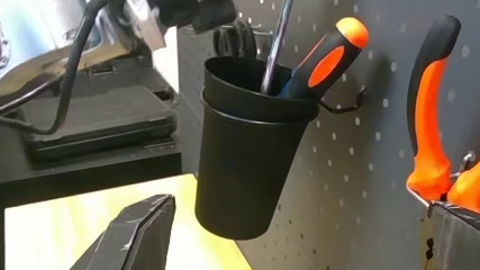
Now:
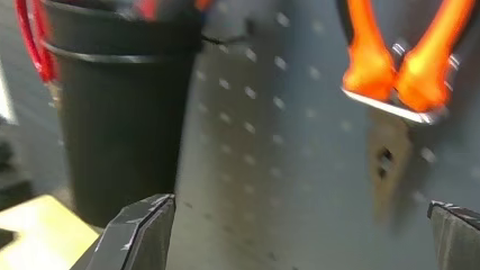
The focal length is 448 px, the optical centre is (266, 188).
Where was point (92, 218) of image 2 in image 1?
[206, 224]
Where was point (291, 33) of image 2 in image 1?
[389, 113]
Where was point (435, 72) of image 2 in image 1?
[476, 192]
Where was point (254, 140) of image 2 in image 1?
[347, 188]
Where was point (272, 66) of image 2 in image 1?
[371, 135]
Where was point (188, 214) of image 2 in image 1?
[288, 229]
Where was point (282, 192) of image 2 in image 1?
[360, 238]
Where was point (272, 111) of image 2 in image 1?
[364, 170]
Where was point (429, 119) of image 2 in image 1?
hidden
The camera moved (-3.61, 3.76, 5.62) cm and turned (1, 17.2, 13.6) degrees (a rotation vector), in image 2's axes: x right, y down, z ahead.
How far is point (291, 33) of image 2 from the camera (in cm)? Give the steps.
In image 1: (389, 113)
Lens distortion: small
With the camera's turn undone = (389, 113) rotated by (-1, -17.2, -13.6) degrees = (233, 113)
Shift in y = 113 − 33 = 80 px
Pixels from centre = 113 − 188 = -75 px
Depth = (focal length × move down − pixels from centre × move ahead) ÷ shift = (448 × 3.76 − (-75) × 5.62) ÷ 80 = (1684.48 − (-421.5)) ÷ 80 = 2105.98 ÷ 80 = 26.3 cm
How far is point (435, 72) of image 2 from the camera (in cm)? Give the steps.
In image 1: (476, 192)
Lens distortion: small
With the camera's turn undone = (476, 192) rotated by (-1, -17.2, -13.6) degrees = (326, 169)
Shift in x = 326 − 435 = -109 px
Pixels from centre = 326 − 266 = 60 px
Depth = (focal length × move right − pixels from centre × move ahead) ÷ shift = (448 × (-3.61) − 60 × 5.62) ÷ (-109) = (-1617.28 − 337.2) ÷ (-109) = -1954.48 ÷ (-109) = 17.9 cm
